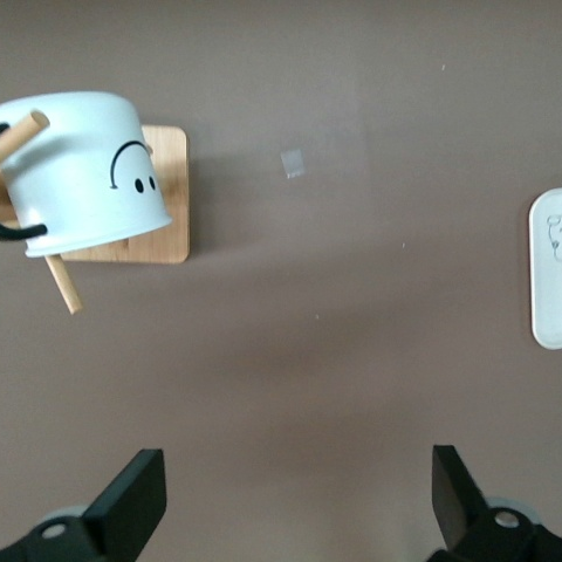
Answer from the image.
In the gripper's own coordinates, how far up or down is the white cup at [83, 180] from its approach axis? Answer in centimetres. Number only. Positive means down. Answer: -11.6
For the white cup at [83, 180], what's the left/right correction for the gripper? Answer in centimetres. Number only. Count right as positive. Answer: -13.9
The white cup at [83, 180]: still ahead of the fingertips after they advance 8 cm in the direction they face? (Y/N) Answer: Y.
